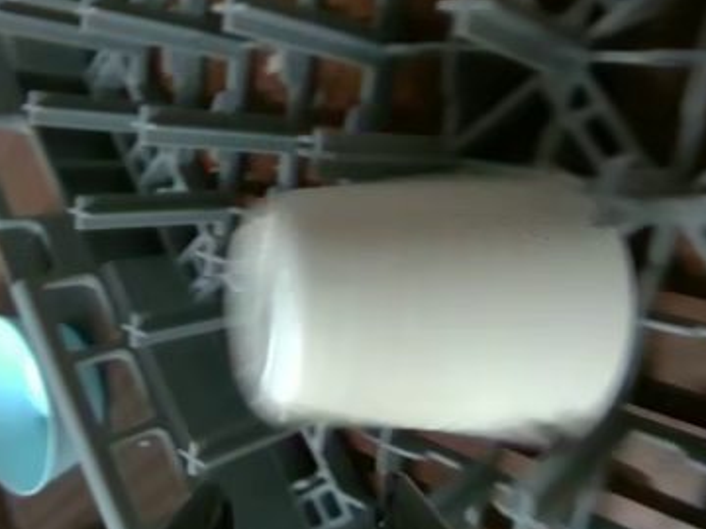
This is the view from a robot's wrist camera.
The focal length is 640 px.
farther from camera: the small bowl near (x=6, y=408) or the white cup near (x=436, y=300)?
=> The small bowl
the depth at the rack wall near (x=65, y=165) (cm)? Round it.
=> Approximately 32 centimeters
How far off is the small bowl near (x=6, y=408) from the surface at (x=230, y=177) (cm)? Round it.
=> Approximately 28 centimeters
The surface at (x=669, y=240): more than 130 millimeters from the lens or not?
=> Yes
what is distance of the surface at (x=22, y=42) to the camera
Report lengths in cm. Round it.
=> Approximately 33 centimeters
